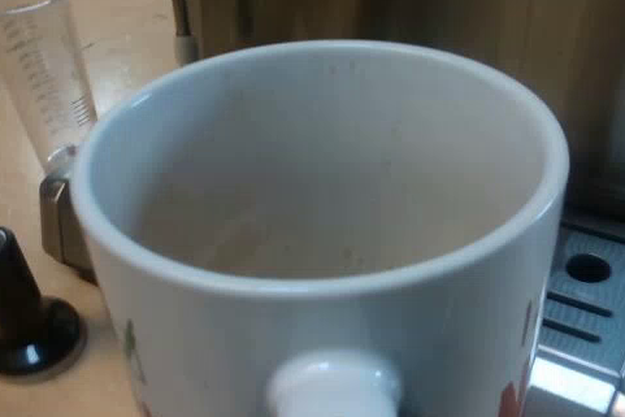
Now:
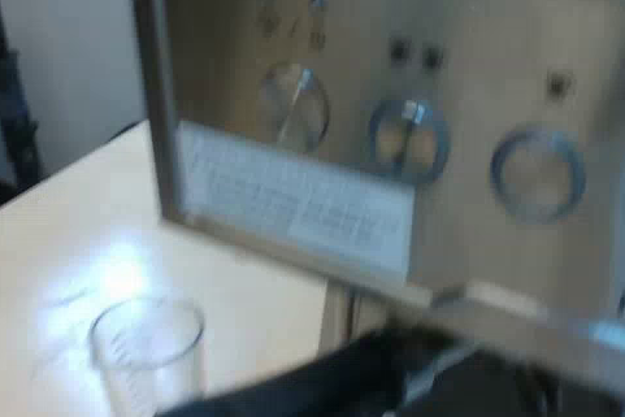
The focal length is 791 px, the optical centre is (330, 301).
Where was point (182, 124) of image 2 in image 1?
out of view
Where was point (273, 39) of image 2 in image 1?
out of view
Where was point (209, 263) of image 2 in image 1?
[143, 27]
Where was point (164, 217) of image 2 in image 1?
out of view
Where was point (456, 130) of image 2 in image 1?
out of view
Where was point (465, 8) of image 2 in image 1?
out of view
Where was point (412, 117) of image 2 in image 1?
out of view
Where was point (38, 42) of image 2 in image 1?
out of view
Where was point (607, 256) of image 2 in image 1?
out of view
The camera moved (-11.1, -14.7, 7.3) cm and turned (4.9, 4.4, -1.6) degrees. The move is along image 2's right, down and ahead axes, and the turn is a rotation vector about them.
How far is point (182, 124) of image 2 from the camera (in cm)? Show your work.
In image 1: out of view, so can't triangulate
Depth by eye ~ 20.8 cm
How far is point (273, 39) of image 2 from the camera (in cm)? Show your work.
In image 1: out of view, so can't triangulate
Depth by eye ~ 18.1 cm
